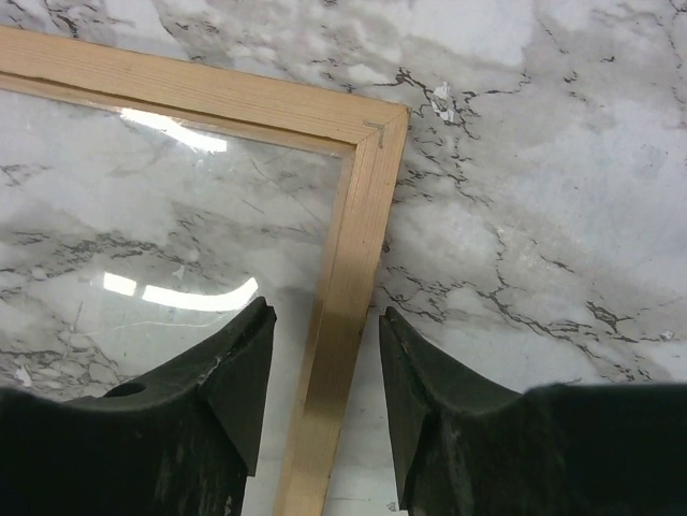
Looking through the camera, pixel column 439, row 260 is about 0.158 m away.
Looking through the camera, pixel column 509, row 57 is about 0.145 m away.
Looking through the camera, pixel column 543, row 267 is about 0.156 m away.
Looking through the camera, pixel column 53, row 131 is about 0.160 m away.
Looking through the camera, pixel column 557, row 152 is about 0.149 m away.
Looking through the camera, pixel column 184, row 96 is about 0.137 m away.
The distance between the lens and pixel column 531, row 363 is 0.163 m.
